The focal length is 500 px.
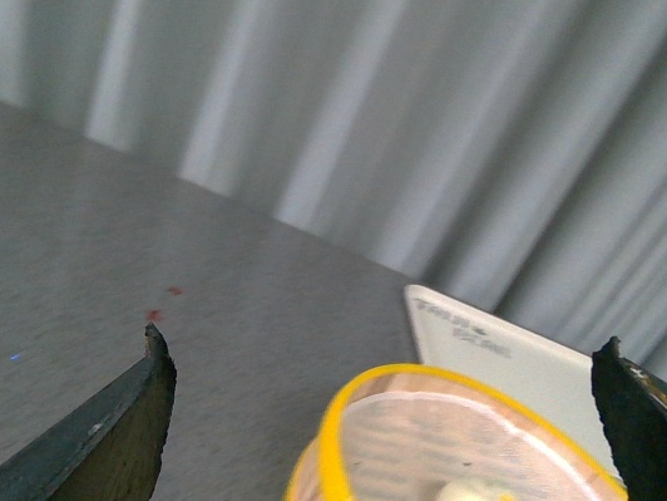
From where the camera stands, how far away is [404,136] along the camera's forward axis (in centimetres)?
66.8

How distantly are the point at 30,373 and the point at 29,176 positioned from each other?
13.17 inches

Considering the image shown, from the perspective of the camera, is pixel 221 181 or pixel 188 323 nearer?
pixel 188 323

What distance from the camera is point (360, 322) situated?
21.41 inches

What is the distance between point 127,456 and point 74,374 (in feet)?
0.865

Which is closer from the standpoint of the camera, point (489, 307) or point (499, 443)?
point (499, 443)

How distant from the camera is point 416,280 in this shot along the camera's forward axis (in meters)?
0.751

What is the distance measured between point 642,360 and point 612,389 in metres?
0.821

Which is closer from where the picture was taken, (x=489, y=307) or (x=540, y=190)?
(x=540, y=190)

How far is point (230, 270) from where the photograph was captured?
21.13 inches

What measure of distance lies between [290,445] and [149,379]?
267 millimetres

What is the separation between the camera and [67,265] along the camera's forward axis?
41.2 cm

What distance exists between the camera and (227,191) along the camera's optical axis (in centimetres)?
72.3

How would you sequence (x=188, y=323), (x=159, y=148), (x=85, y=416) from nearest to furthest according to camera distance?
(x=85, y=416) → (x=188, y=323) → (x=159, y=148)

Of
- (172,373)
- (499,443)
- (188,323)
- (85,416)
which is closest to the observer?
(85,416)

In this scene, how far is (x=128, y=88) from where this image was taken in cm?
67.2

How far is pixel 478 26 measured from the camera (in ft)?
1.973

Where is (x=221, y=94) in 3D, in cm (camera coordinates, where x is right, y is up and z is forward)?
(-14.6, 20.2, 65.4)

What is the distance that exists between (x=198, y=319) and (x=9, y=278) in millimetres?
143

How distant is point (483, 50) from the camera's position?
2.006 ft

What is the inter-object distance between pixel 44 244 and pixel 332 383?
0.275 meters

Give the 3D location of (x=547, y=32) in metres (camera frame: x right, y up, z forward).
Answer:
(0.254, 0.259, 0.597)

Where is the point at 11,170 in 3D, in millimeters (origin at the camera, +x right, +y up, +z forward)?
(-351, 87, 543)
